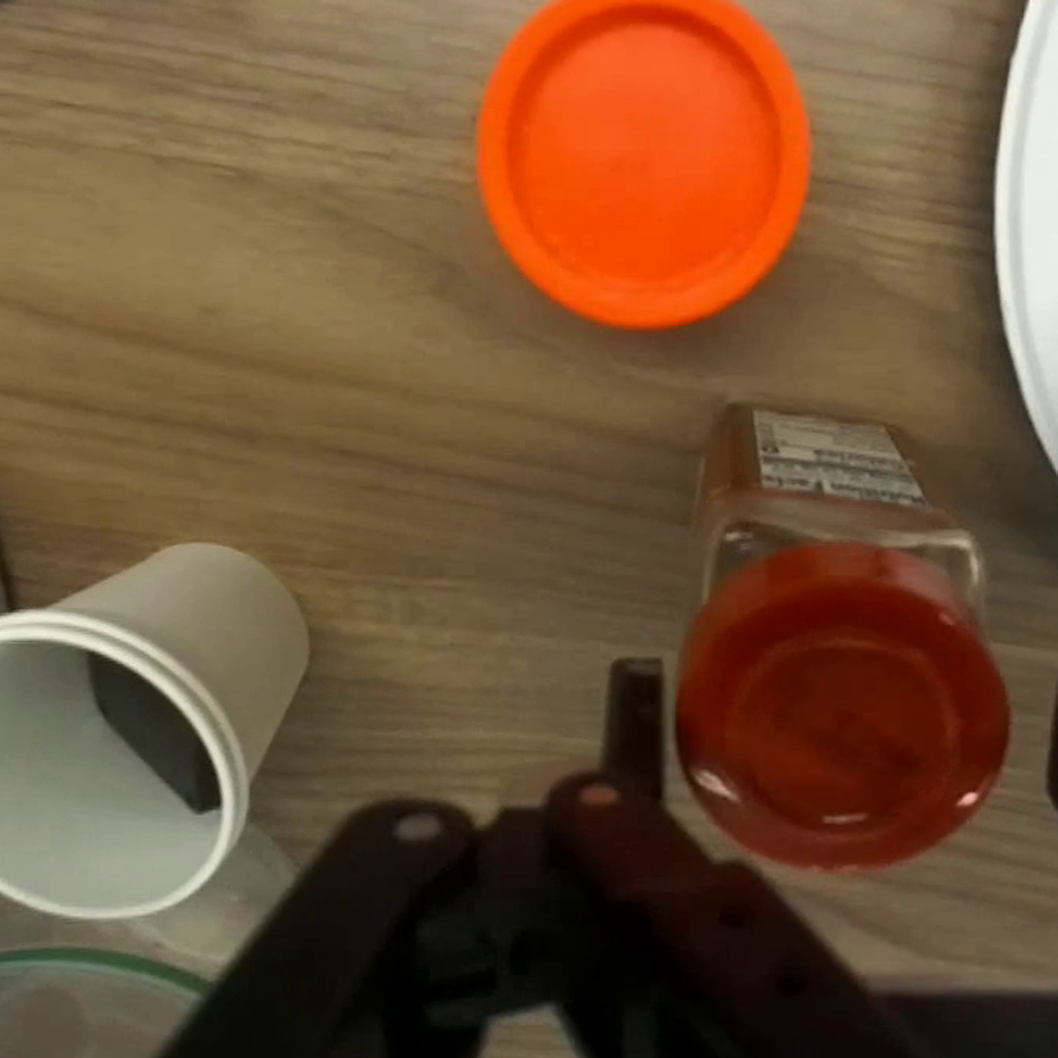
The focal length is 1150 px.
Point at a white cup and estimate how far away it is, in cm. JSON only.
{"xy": [49, 810], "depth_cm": 22.5}
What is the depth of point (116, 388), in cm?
24.7
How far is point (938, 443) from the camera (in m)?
0.241
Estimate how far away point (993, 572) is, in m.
0.250
